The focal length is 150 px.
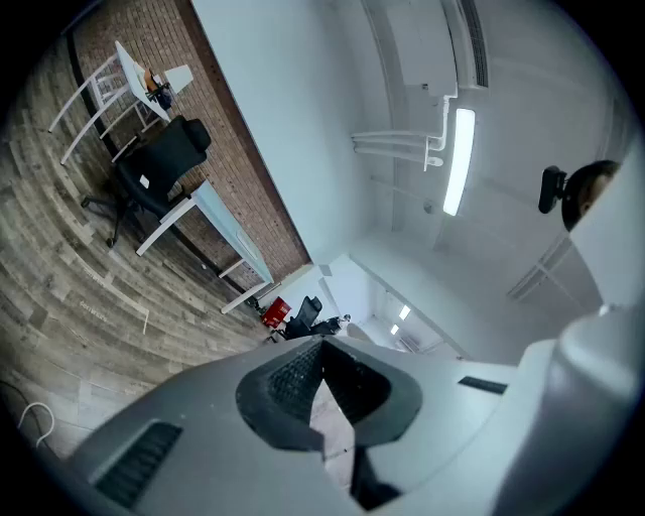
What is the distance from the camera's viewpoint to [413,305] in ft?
7.010

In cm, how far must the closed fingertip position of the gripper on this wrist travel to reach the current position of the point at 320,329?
271.7

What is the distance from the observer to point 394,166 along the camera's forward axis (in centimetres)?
209.9

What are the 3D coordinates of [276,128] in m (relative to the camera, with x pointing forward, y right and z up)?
(1.445, -0.551, 1.550)

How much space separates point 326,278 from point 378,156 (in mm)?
2724

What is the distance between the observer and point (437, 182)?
1.815 metres

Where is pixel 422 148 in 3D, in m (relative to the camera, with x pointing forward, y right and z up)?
(1.572, 1.346, 1.486)

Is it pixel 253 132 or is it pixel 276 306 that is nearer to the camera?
pixel 253 132

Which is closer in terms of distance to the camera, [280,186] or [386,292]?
[280,186]

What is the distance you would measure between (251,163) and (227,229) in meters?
1.046

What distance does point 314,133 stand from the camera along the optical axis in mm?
1706

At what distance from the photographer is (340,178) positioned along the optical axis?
2.319 meters

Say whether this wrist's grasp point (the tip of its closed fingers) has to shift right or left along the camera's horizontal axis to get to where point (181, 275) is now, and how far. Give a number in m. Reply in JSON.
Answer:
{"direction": "left", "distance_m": 1.554}

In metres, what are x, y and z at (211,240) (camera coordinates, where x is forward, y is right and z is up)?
(1.857, -1.574, 0.255)

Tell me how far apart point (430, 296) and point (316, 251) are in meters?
2.159

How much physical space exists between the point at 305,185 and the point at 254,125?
103.7 cm

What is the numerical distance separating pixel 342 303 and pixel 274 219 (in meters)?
3.549

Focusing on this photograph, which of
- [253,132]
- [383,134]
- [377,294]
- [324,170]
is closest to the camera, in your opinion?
[253,132]

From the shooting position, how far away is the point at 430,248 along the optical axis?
2.569m

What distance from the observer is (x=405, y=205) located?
2.688m

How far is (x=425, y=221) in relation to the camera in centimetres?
248.0

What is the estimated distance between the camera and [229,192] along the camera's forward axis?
66.33 inches

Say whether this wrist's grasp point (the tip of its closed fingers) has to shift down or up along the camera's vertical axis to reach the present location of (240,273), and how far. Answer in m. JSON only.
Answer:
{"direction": "down", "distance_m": 0.206}

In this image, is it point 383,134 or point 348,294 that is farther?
point 348,294

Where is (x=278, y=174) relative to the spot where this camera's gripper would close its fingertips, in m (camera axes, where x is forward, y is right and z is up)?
(1.683, -0.584, 1.143)

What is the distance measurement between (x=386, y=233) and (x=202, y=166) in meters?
3.421

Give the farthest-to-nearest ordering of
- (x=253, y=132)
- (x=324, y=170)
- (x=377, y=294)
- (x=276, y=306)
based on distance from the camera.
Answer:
(x=377, y=294) > (x=276, y=306) > (x=324, y=170) > (x=253, y=132)
